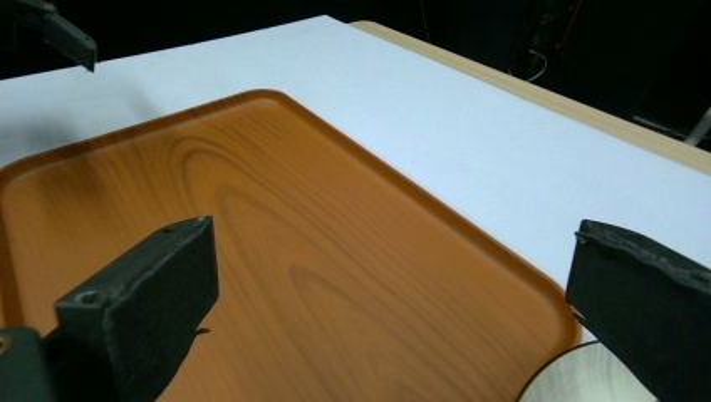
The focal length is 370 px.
Question: Length of the straight line joining the tray at column 250, row 233 and point column 277, row 136?
Options: 0.062 m | 0.129 m
Answer: 0.129 m

Question: Please report the distance between the lens and the tray at column 250, row 233.
Options: 0.063 m | 0.267 m | 0.130 m
Answer: 0.267 m

Question: Find the depth of point column 121, row 280.
Options: 0.200 m | 0.061 m | 0.361 m | 0.111 m
Answer: 0.061 m

Question: What is the depth value of point column 515, row 190?
Options: 0.315 m | 0.160 m | 0.082 m | 0.042 m
Answer: 0.315 m

Question: Find the distance between point column 703, row 186 and the camera.
Options: 0.148 m | 0.220 m | 0.328 m
Answer: 0.328 m

Question: Depth estimate for point column 113, row 158, please.
Options: 0.330 m | 0.647 m
Answer: 0.330 m

